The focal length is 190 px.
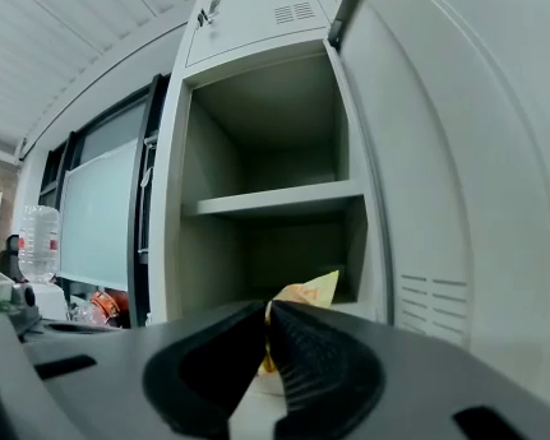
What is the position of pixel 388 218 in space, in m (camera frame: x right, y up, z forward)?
(0.109, 0.000, 0.171)

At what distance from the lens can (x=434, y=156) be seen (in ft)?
0.350

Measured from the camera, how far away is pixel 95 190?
1.404 metres

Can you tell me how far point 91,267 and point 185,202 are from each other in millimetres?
1876

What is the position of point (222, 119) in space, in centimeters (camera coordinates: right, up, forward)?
(-12.9, 25.0, 43.1)

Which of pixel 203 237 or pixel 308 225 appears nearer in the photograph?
pixel 203 237

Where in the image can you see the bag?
[305,293]

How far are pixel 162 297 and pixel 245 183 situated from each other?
46.6 cm

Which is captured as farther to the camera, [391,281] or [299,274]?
[299,274]

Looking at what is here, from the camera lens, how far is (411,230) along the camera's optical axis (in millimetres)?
142

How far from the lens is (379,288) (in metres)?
0.168

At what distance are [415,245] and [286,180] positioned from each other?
50.6cm

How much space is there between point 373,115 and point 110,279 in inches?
73.81

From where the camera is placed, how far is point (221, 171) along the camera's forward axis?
459mm

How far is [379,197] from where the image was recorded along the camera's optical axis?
0.176 metres

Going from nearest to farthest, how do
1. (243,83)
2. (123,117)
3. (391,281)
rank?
(391,281) < (243,83) < (123,117)

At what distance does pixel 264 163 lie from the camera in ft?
2.088

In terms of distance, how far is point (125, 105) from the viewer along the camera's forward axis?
4.870 ft
